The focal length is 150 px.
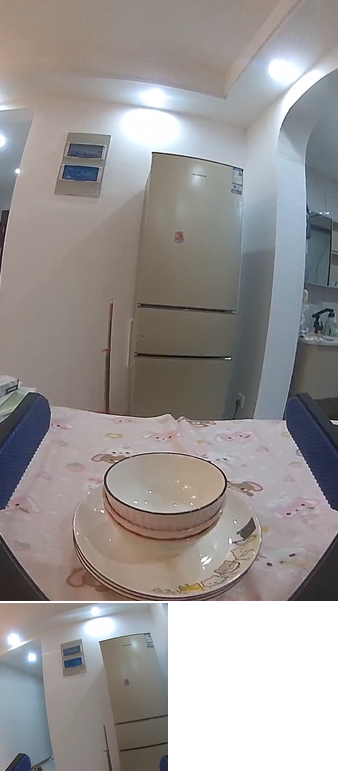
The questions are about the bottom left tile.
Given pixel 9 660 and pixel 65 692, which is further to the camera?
pixel 9 660

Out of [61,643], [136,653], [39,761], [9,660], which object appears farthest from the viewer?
[39,761]

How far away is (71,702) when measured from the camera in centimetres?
197.3

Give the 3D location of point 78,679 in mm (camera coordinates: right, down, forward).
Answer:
(-67, -100, 2002)

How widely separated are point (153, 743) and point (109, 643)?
1.020 m

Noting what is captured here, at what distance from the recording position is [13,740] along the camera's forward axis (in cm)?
277.5

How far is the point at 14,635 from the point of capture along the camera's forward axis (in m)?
2.216

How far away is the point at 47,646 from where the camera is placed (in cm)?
224.0

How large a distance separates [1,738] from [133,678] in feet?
8.329

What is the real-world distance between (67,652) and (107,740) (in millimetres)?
1304

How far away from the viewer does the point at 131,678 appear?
1.333 m

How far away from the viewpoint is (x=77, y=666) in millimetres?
2043

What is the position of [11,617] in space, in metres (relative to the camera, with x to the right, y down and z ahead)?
(-1.104, -1.094, 1.996)

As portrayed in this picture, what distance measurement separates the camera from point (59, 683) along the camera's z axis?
2.070 meters

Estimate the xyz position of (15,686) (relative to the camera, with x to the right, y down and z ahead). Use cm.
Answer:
(-157.2, -5.7, 327.6)

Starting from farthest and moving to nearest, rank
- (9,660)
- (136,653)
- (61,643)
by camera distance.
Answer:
1. (9,660)
2. (61,643)
3. (136,653)

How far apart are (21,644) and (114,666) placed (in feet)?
5.893

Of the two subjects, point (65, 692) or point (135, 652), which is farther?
point (65, 692)

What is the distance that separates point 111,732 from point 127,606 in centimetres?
170.4

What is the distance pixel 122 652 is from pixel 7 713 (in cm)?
254.1

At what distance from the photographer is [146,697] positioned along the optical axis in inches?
49.98

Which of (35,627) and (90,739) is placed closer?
(90,739)

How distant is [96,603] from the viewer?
1.799m
